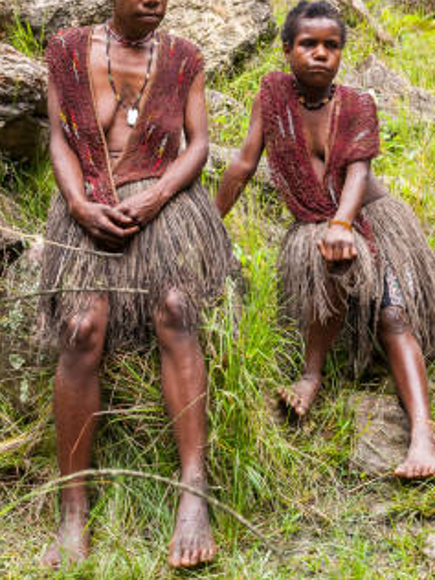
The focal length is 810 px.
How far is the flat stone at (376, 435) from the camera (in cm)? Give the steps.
Edges: (378, 393), (378, 476)
True size: about 27.2 cm
Apparent size = 476 - 393 = 83 px
Distance = focal length * true size / apparent size = 810 * 27.2 / 83 = 265.4 cm
